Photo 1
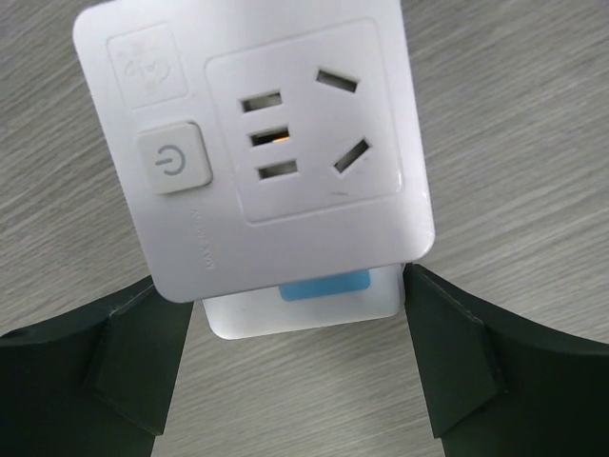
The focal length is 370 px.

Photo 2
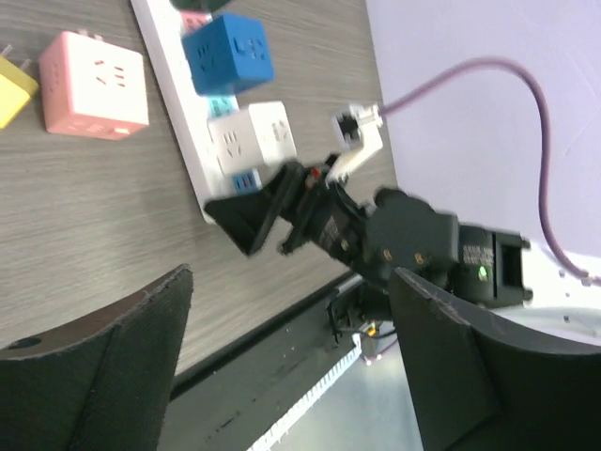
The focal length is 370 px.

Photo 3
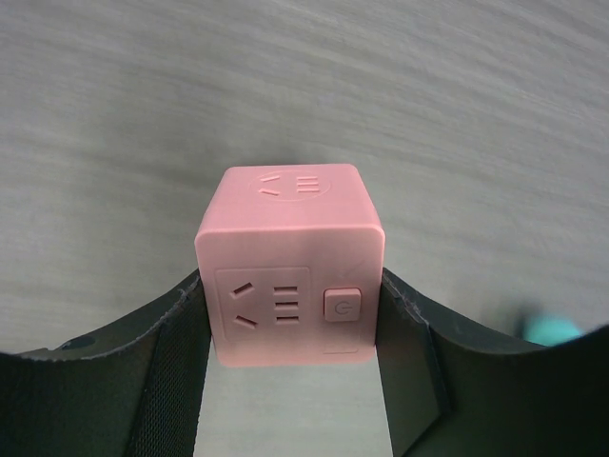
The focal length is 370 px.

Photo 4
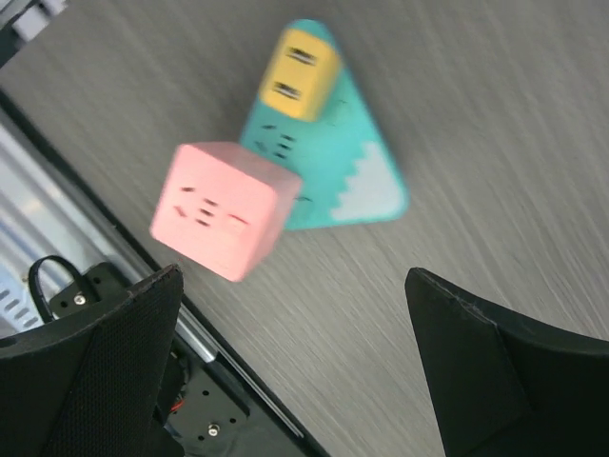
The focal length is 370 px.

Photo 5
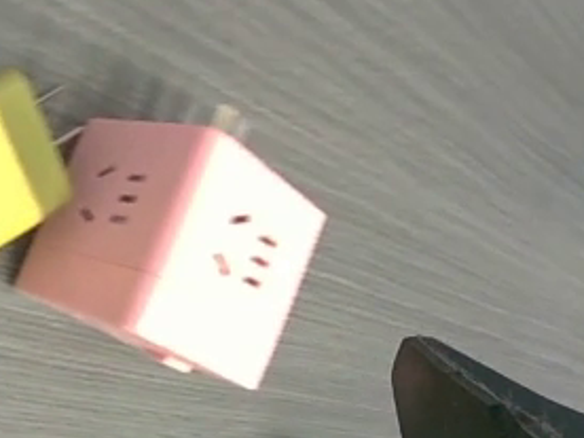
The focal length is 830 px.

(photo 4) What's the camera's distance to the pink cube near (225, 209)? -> about 19.7 centimeters
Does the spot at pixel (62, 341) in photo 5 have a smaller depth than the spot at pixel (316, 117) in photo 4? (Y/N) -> N
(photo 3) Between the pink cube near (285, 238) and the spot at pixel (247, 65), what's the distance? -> about 12.2 centimeters
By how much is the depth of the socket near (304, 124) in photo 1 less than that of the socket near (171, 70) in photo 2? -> 27.4 centimeters
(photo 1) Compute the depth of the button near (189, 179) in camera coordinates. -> about 8.0 centimeters
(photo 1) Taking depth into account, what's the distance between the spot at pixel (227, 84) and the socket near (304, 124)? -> about 1.8 centimeters
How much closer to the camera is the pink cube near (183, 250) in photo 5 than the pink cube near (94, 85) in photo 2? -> 5.0 centimeters
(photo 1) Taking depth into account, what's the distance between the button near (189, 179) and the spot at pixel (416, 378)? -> about 15.0 centimeters
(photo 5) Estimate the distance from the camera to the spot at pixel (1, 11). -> about 22.8 centimeters
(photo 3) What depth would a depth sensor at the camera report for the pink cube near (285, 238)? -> about 11.0 centimeters
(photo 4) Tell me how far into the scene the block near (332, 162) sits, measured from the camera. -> about 24.0 centimeters
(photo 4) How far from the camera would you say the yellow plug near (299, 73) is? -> about 19.0 centimeters
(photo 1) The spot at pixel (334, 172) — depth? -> about 7.9 centimeters
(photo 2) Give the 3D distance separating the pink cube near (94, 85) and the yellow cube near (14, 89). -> about 5.1 centimeters
